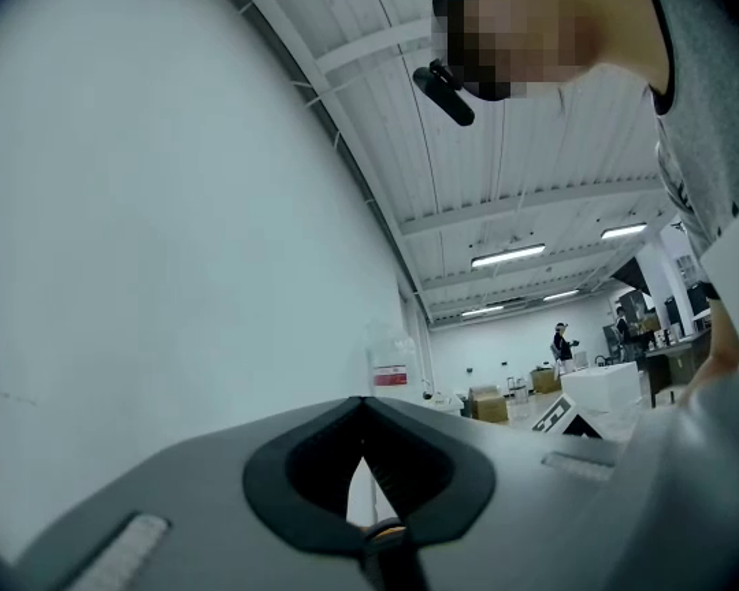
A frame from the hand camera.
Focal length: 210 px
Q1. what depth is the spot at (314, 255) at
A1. The depth is 0.848 m.

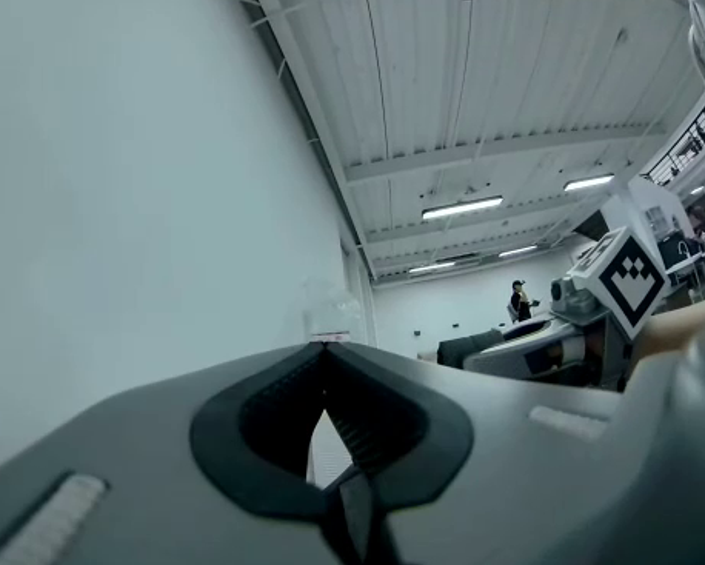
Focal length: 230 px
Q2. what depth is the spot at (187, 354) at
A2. The depth is 0.410 m.

